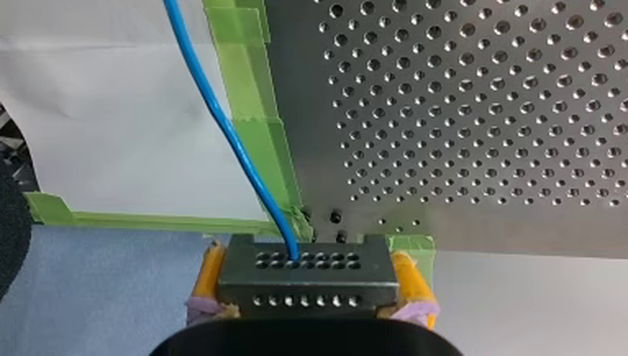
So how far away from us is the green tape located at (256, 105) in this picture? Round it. About 39 centimetres from the camera.
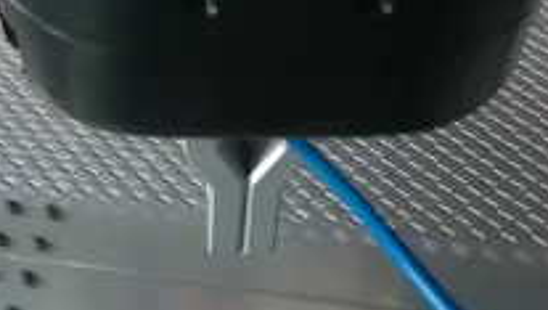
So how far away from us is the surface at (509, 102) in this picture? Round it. About 68 centimetres from the camera.
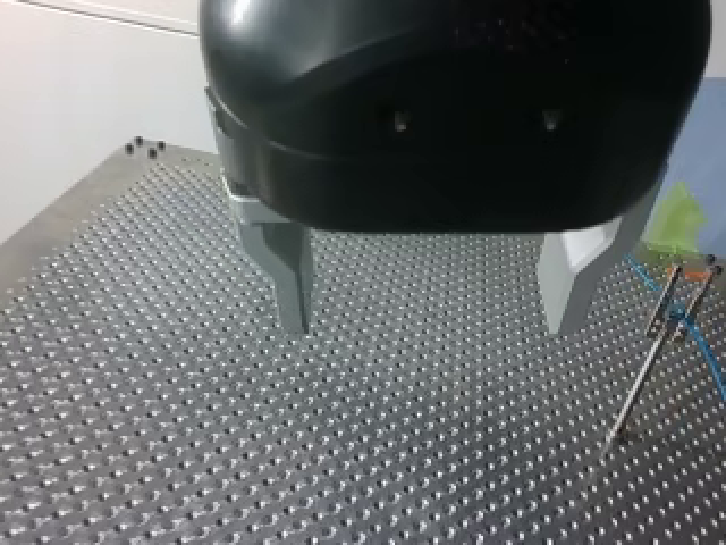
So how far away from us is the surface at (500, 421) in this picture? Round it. About 57 centimetres from the camera.
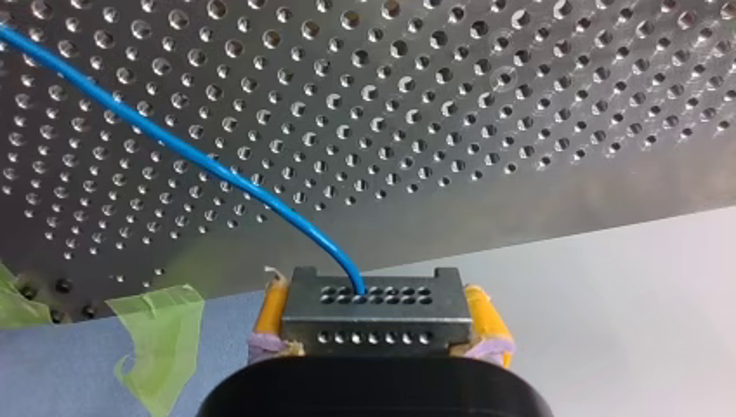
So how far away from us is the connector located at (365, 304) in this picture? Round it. About 12 centimetres from the camera.
